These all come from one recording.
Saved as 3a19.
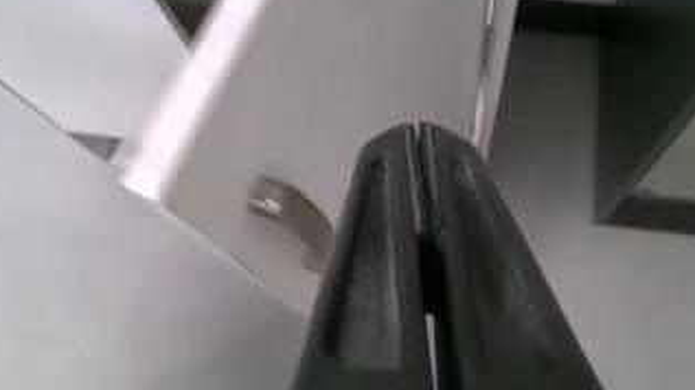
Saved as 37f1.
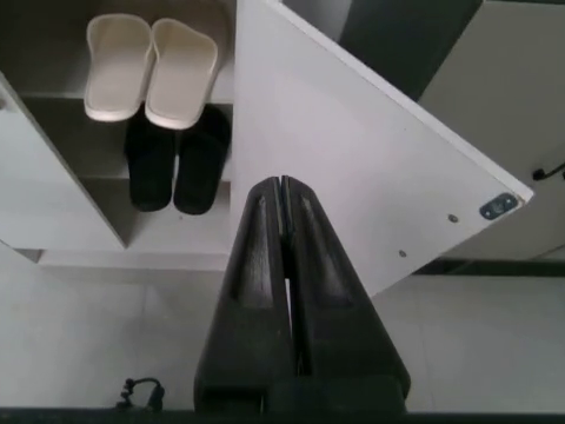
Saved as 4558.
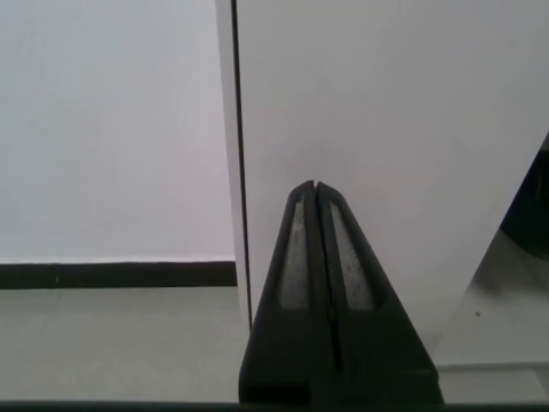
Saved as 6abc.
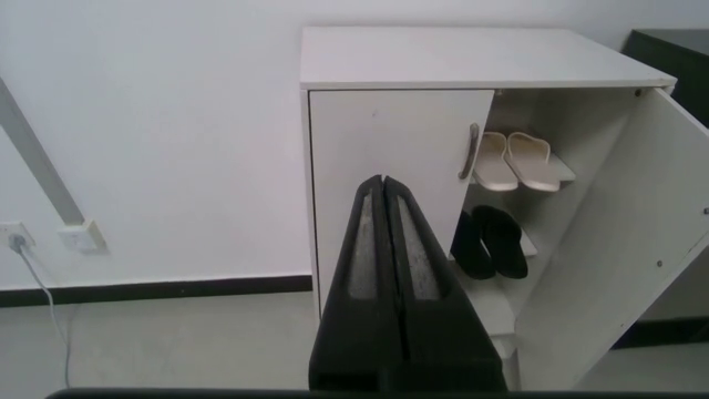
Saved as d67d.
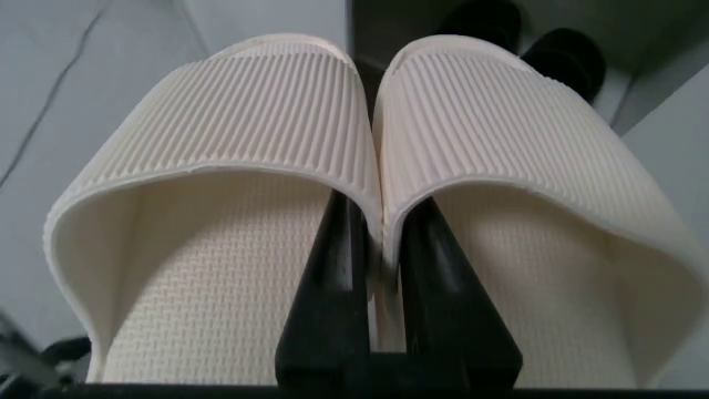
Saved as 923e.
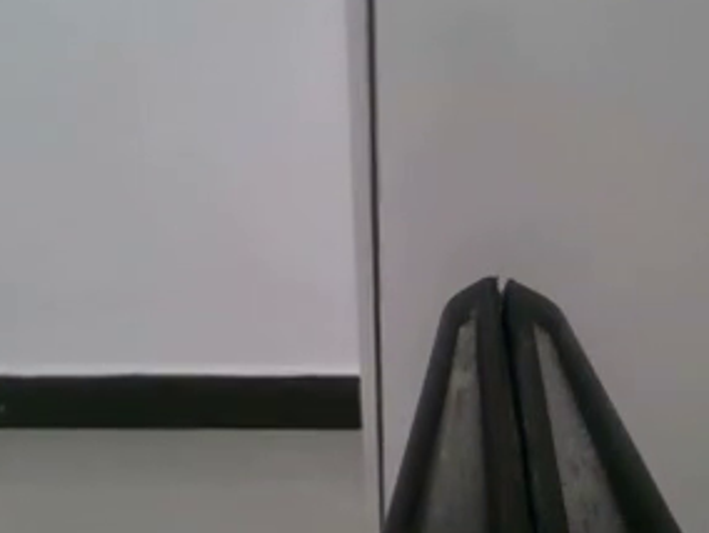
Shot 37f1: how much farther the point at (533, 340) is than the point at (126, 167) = 385 mm
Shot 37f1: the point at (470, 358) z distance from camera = 1118 mm
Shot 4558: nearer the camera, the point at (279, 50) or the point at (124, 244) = The point at (279, 50)
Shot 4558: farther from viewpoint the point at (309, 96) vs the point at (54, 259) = The point at (54, 259)
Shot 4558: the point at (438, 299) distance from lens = 437 mm
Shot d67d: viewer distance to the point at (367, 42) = 520 mm
